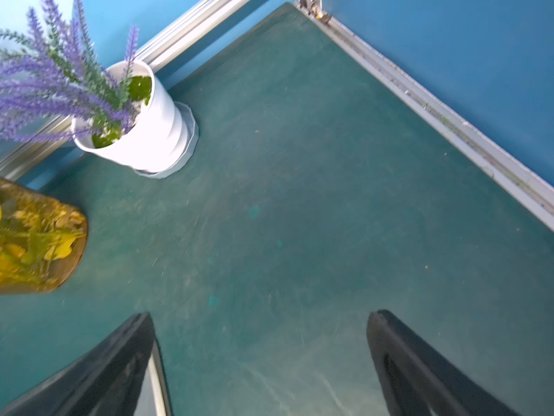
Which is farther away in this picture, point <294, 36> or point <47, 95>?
Between point <294, 36> and point <47, 95>, the more distant from the lens is point <294, 36>.
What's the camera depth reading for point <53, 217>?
As far as I can tell, point <53, 217> is 335 mm from the camera.
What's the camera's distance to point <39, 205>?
Measured from the camera, point <39, 205> is 318 mm away.
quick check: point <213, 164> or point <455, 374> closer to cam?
The nearer to the camera, of point <213, 164> and point <455, 374>, is point <455, 374>.
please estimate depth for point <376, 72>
Seen from the camera, point <376, 72> lies at a depth of 349 mm.
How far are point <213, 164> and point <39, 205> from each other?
The actual distance between point <213, 164> and point <39, 205> is close to 270 mm.
